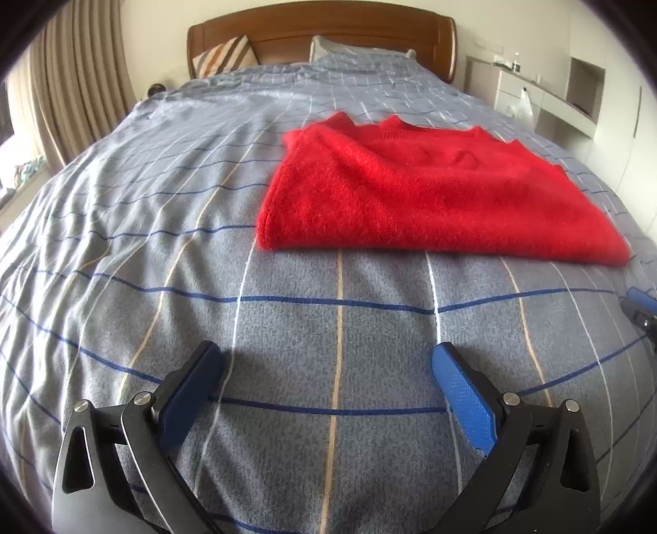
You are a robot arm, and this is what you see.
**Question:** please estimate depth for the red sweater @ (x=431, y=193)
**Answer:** 137 mm

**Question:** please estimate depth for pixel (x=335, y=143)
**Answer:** 174 mm

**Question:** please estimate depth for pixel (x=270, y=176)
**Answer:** 195 mm

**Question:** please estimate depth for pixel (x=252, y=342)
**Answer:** 97 mm

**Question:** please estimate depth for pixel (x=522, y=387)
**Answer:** 73 mm

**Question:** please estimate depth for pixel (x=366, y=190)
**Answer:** 138 mm

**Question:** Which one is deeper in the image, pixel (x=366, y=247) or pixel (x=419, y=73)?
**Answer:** pixel (x=419, y=73)

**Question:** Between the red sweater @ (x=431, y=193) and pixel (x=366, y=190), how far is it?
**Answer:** 40 mm

